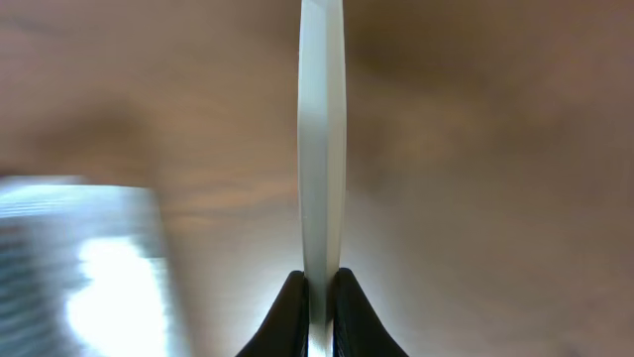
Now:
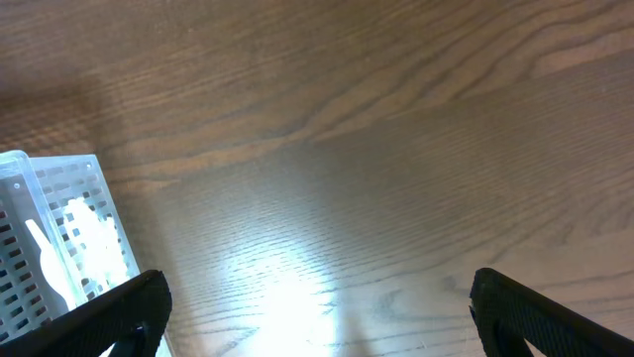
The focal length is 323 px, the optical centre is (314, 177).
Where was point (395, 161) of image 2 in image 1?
[478, 179]
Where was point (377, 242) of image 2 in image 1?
[459, 287]
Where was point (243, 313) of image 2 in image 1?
out of view
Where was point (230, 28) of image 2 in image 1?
[266, 27]
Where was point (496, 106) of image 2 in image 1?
[617, 101]
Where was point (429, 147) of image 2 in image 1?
[523, 159]
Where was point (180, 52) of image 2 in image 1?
[210, 59]
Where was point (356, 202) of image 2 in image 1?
[427, 235]
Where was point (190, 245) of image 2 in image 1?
[219, 290]
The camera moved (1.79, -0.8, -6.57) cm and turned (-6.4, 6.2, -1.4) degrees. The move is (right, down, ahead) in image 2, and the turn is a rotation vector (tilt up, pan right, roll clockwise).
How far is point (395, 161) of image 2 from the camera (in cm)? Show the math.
Match in image 1: (478, 179)
Lens distortion: small
Corrected for the turn = (478, 179) rotated by (6.4, -6.2, 1.4) degrees = (437, 147)
Parallax in x = 437 - 395 = 42 px
Pixels from centre = 437 - 314 = 123 px
Depth = (focal length × move right - pixels from centre × move ahead) / parallax = (323 × 1.79 - 123 × (-6.57)) / 42 = (578.17 - (-808.11)) / 42 = 1386.28 / 42 = 33.0 cm
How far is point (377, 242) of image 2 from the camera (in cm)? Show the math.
Match in image 1: (459, 287)
Lens distortion: small
Corrected for the turn = (459, 287) rotated by (6.4, -6.2, 1.4) degrees = (413, 247)
Parallax in x = 413 - 377 = 36 px
Pixels from centre = 413 - 314 = 99 px
Depth = (focal length × move right - pixels from centre × move ahead) / parallax = (323 × 1.79 - 99 × (-6.57)) / 36 = (578.17 - (-650.43)) / 36 = 1228.6 / 36 = 34.1 cm
